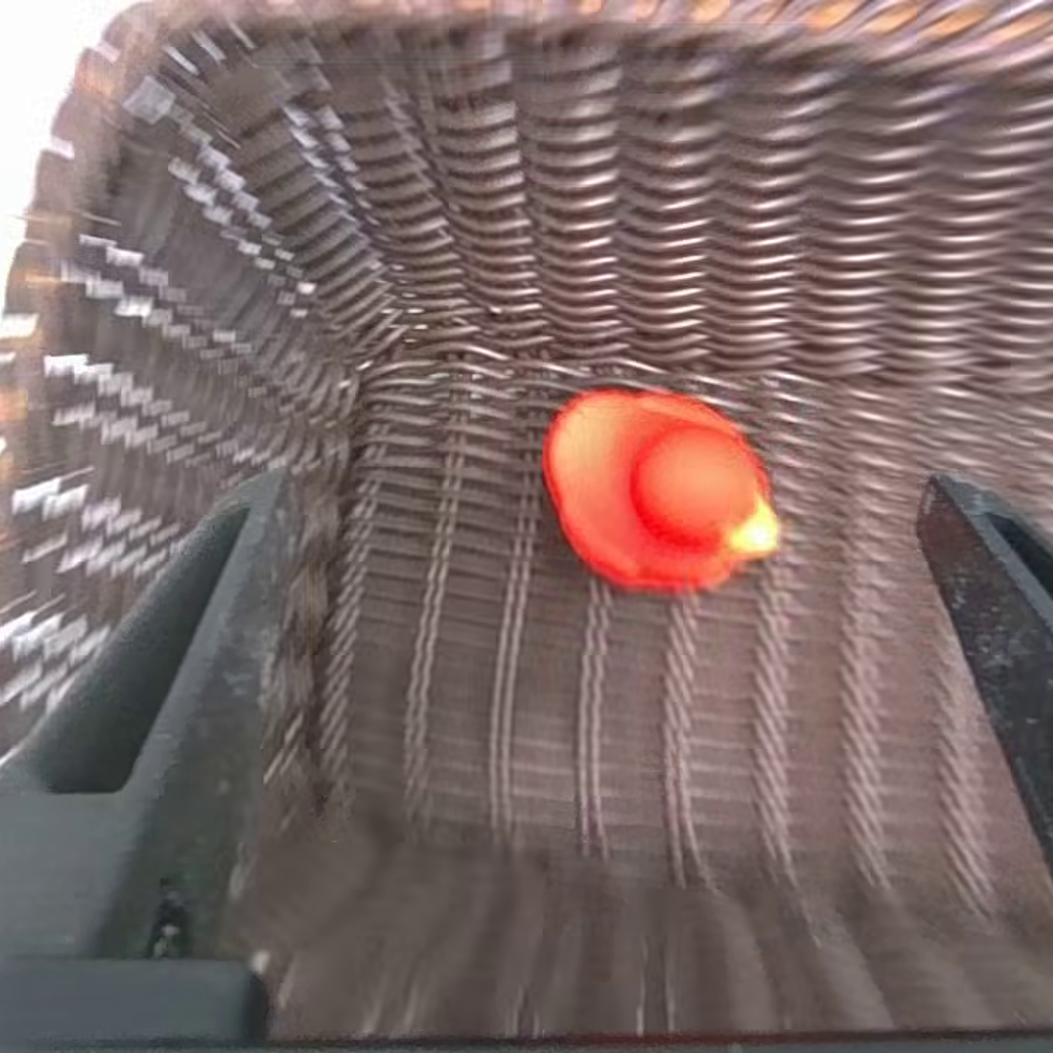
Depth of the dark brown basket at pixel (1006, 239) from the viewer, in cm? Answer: About 19.4 centimetres
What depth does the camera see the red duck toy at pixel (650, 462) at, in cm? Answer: About 20.3 centimetres
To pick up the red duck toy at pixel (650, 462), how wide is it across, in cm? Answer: About 4.9 centimetres
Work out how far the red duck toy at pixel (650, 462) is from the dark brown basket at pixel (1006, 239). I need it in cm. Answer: About 8.7 centimetres
